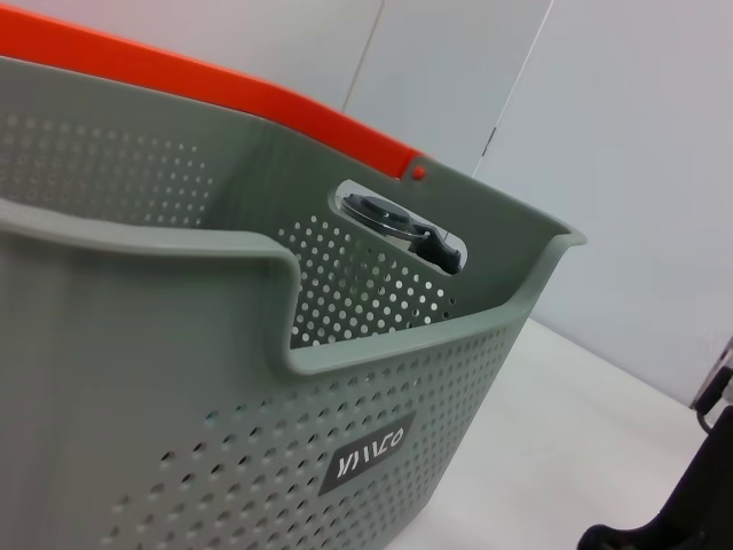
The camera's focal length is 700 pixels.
**Question:** what depth is the spot at pixel x=481, y=37 at
Report lengths in centimeters.
**Answer:** around 79.8 cm

**Question:** Can you see the label?
**Answer:** yes

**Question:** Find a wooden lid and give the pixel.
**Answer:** wooden lid not visible

